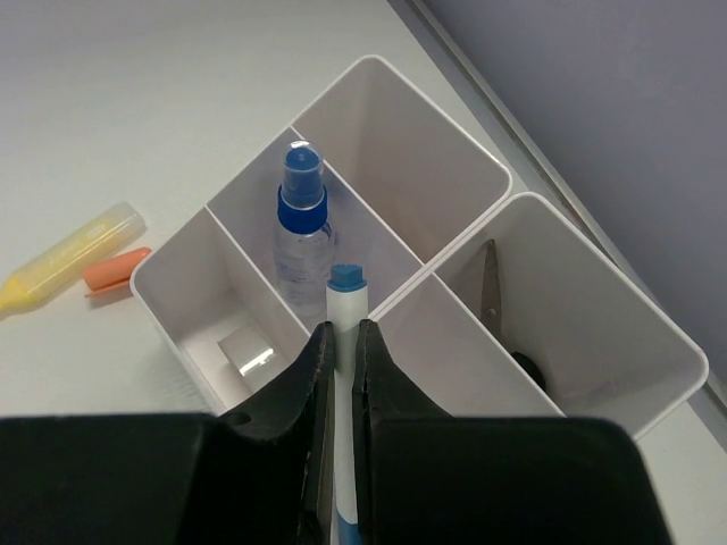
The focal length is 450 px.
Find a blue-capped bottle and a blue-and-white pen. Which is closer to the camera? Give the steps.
Blue-capped bottle: pixel (303, 209), depth ~ 19.3 cm
Blue-and-white pen: pixel (343, 285), depth ~ 14.0 cm
Compare the depths: 14.0 < 19.3
Closer: blue-and-white pen
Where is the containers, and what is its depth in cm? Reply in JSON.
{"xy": [454, 187], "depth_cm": 21.2}
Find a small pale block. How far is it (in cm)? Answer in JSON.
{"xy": [247, 349], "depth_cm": 23.0}
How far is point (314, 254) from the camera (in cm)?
21.8
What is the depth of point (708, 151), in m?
0.29
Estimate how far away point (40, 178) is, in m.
0.31
